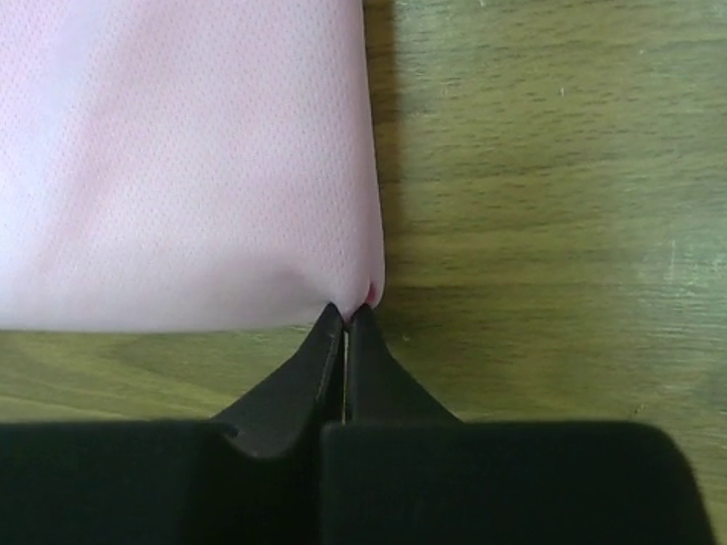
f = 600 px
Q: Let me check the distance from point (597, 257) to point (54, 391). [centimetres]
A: Roughly 17.1 centimetres in a straight line.
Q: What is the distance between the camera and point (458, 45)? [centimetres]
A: I'd say 12.2 centimetres.
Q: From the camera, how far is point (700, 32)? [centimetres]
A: Estimated at 10.9 centimetres.
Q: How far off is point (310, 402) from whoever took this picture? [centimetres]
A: Around 8.8 centimetres.
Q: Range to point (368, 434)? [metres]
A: The depth is 0.034 metres.
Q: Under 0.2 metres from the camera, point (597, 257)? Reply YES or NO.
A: YES
